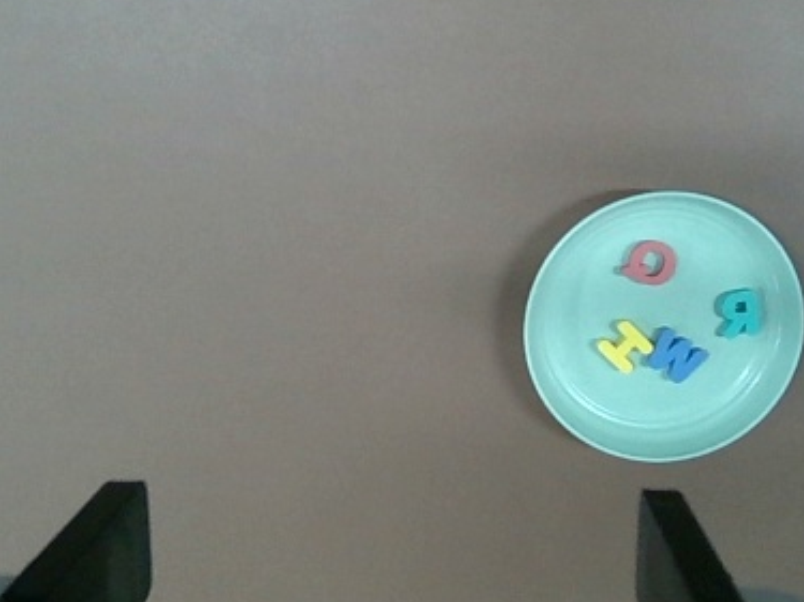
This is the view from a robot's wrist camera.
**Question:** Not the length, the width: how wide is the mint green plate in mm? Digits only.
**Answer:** 199

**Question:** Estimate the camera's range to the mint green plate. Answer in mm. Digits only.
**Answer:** 615

